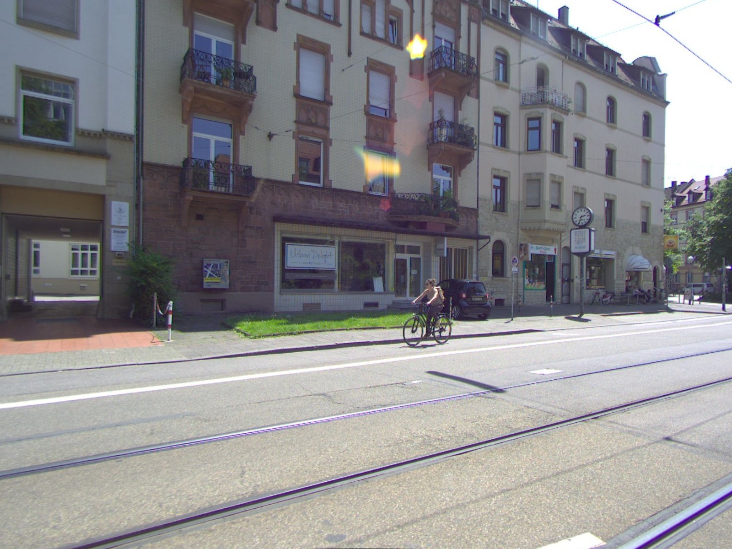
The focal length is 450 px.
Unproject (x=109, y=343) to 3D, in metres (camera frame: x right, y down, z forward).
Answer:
(-5.58, 1.44, 9.74)

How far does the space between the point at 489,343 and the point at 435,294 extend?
1830 mm

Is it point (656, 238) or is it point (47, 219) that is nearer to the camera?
point (47, 219)

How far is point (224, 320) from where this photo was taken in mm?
13147

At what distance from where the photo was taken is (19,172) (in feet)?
43.5

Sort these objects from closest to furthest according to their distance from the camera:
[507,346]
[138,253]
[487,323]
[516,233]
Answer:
[507,346]
[138,253]
[487,323]
[516,233]

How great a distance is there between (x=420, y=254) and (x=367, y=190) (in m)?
4.47

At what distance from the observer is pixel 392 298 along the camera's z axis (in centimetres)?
2099

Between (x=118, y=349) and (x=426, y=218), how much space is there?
586 inches

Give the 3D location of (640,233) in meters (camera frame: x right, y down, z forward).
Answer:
(20.93, -3.00, 34.44)

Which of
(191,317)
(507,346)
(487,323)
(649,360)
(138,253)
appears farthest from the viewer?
(487,323)

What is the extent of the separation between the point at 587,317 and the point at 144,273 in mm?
17756

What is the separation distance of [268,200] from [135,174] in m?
4.71

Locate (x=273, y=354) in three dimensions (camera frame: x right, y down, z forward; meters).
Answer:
(-1.86, 1.54, 9.05)

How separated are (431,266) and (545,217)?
8285mm

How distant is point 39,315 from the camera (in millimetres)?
14069

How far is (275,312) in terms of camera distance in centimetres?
1545

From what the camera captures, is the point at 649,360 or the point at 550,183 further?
the point at 550,183

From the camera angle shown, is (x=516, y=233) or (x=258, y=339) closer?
(x=258, y=339)

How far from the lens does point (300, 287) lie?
1849cm

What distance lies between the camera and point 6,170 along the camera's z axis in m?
13.1

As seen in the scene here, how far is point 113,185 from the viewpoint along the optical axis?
14.6 metres

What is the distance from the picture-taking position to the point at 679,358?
29.1 ft
